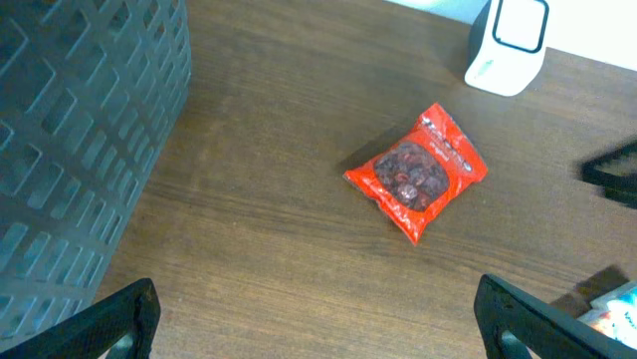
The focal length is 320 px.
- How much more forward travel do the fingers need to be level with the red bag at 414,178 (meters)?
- Roughly 0.273 meters.
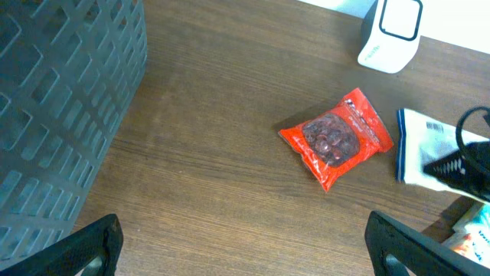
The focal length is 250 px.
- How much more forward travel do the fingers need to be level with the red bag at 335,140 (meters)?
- Roughly 0.270 meters.
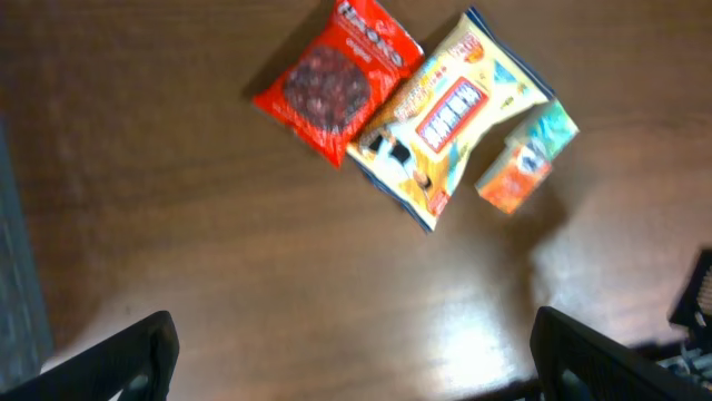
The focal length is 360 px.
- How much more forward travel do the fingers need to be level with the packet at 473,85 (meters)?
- Roughly 0.339 meters.
